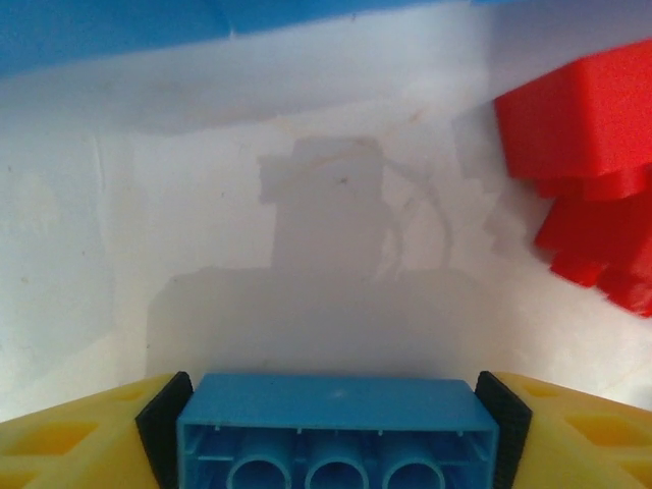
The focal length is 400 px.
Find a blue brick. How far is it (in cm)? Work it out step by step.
Location: (283, 432)
Opposite edges: (177, 431), (497, 431)
Span in pixels = 497 − 177 = 320 px
Actual span ≈ 6.2 cm
Depth = focal length × actual span / span in pixels = 400 × 6.2 / 320 = 7.8 cm
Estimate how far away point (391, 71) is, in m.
0.09
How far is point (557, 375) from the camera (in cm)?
10.3
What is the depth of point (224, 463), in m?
0.08
